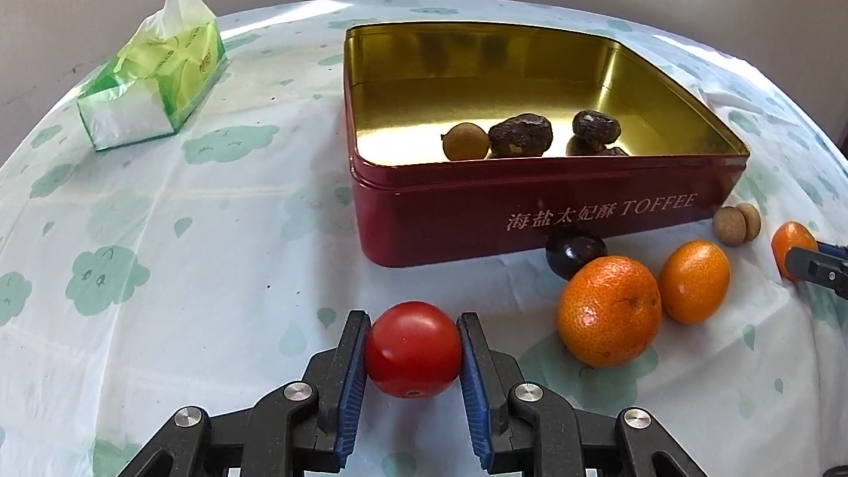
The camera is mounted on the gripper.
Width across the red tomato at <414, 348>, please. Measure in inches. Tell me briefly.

About 1.1 inches across.

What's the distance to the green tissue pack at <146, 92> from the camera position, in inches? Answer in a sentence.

The green tissue pack at <146, 92> sits about 7.9 inches away.

